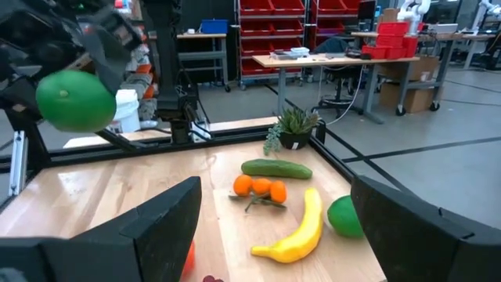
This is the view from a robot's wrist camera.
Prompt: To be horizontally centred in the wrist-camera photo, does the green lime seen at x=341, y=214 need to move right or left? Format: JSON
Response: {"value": "left"}

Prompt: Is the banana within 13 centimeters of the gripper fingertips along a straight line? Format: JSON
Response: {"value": false}

